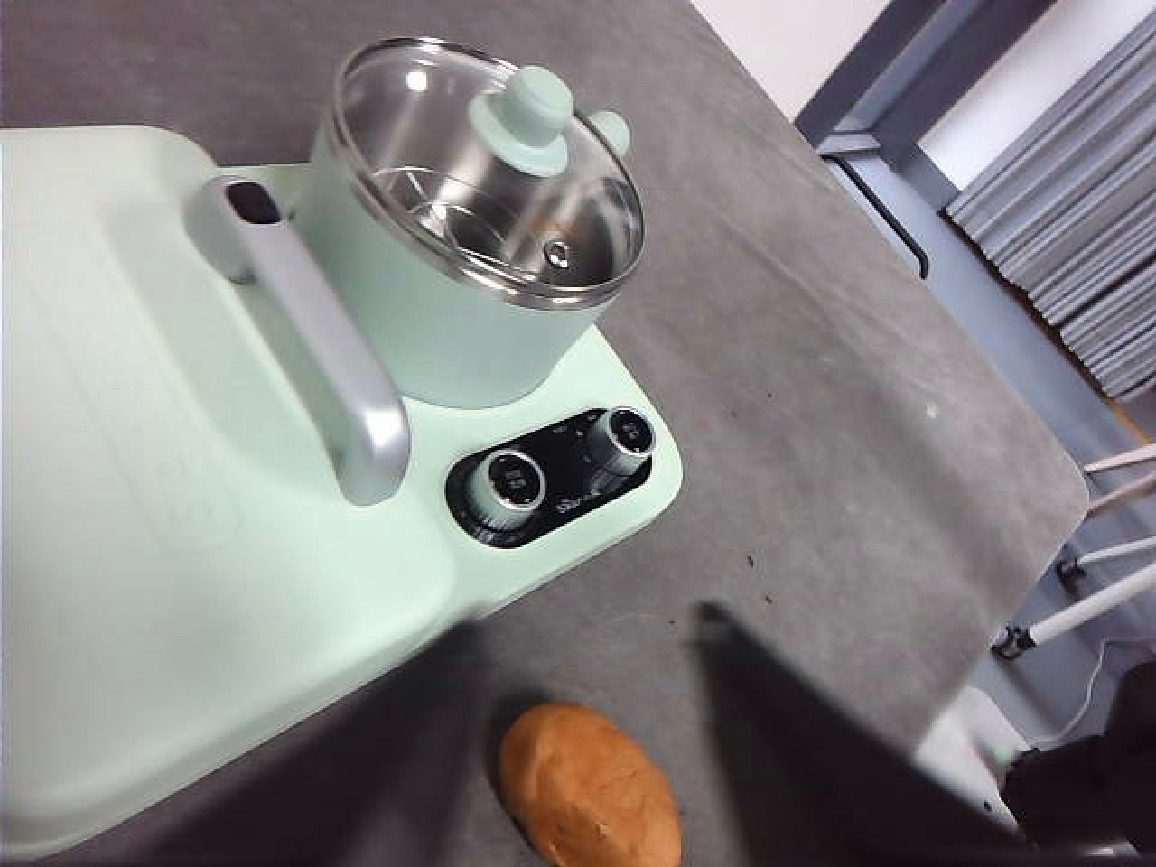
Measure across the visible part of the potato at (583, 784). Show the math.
Physical size ≈ 7.6 cm
Edges: (495, 784), (669, 784)
Size in pixels = 669 − 495 = 174 px
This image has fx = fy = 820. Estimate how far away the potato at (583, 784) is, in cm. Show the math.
Distance from the camera = focal length × physical size ÷ size in pixels = 820 × 7.6 ÷ 174 = 35.8 cm
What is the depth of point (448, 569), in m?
0.322
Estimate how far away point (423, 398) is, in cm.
39.4
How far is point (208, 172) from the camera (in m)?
0.372
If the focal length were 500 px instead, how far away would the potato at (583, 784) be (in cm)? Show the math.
Distance from the camera = focal length × physical size ÷ size in pixels = 500 × 7.6 ÷ 174 = 21.8 cm
